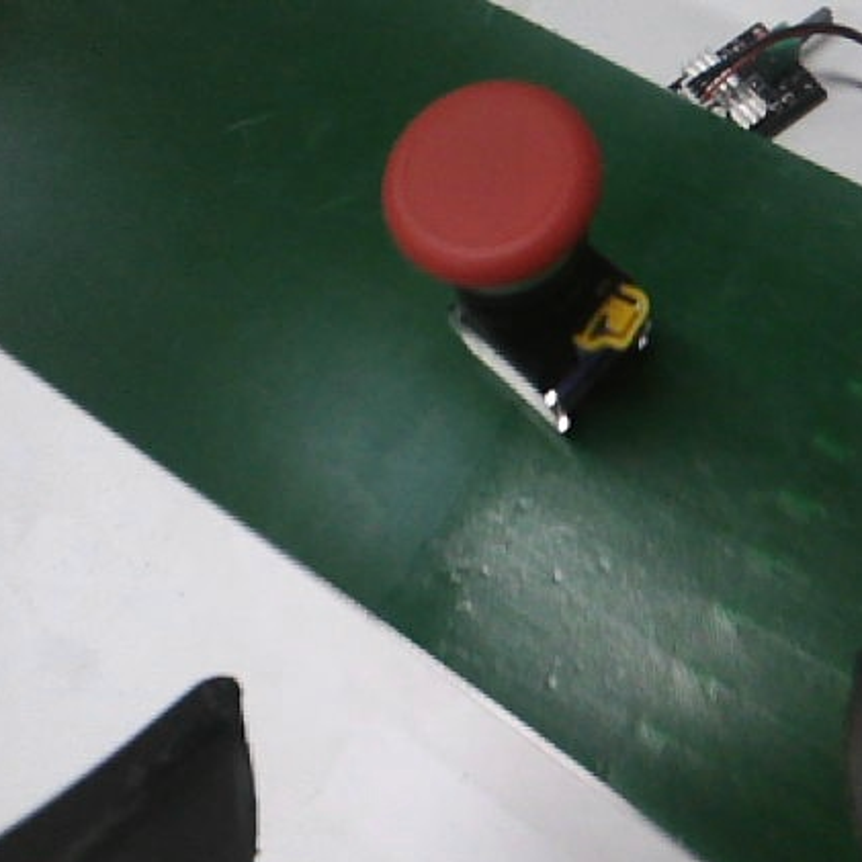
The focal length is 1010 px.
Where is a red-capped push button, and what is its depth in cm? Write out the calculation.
Pixel: (492, 175)
Endpoints: (393, 235), (593, 135)
Apparent size = sqrt((593 - 393)**2 + (235 - 135)**2) = 224 px
True size ~ 3.6 cm
Depth = focal length * true size / apparent size = 1010 * 3.6 / 224 = 16.2 cm
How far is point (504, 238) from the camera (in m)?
0.161
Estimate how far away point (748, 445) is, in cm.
22.9
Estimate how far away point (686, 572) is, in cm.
22.4
